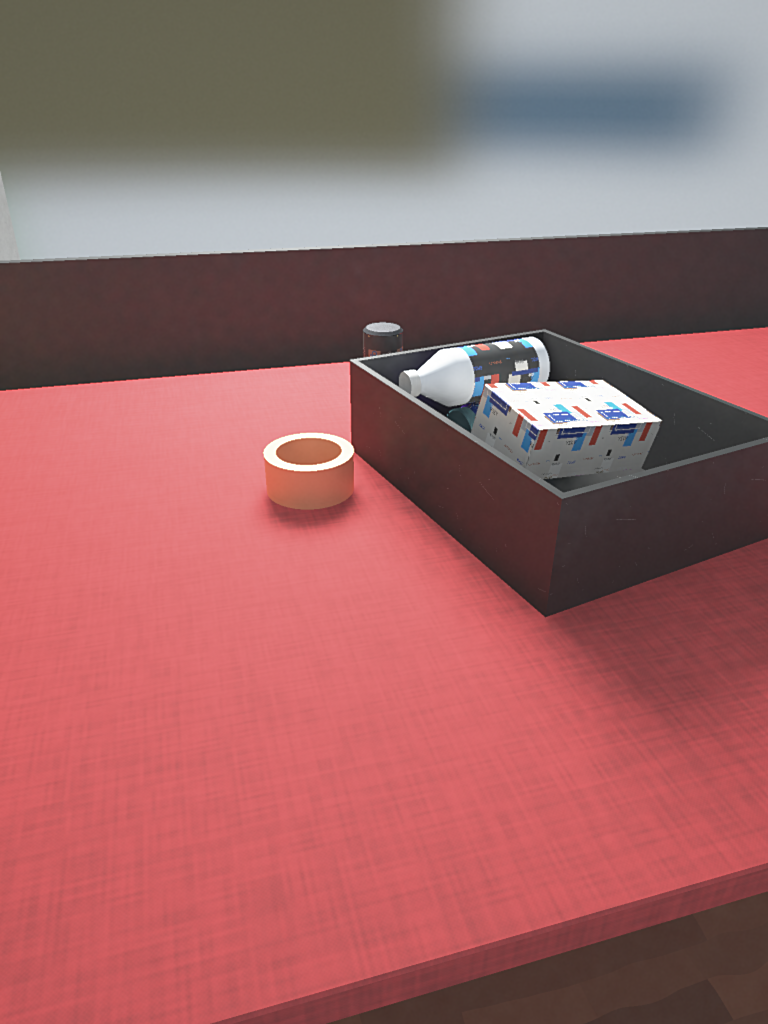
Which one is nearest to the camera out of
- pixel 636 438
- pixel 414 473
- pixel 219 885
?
pixel 219 885

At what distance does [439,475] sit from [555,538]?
185 mm

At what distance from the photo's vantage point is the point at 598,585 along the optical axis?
67.6 cm

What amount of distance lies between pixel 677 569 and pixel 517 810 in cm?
34.4

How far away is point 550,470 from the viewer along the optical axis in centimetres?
73.8

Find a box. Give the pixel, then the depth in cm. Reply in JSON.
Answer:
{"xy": [565, 427], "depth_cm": 71.2}

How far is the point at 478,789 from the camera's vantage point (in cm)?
49.7

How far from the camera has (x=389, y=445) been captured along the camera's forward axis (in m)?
0.863

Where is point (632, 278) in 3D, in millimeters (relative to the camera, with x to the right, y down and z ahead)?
(479, -450, 1431)

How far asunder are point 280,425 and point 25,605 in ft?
1.493

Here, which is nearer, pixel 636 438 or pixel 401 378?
pixel 636 438

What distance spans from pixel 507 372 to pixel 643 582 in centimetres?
30.3

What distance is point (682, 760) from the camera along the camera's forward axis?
519 millimetres

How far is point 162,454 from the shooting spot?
950mm

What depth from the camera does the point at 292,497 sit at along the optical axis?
82.3cm

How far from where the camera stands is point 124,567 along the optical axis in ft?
2.379

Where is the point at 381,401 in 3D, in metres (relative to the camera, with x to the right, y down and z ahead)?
(-0.003, -0.127, 0.855)

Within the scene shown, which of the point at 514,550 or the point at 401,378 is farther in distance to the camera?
the point at 401,378
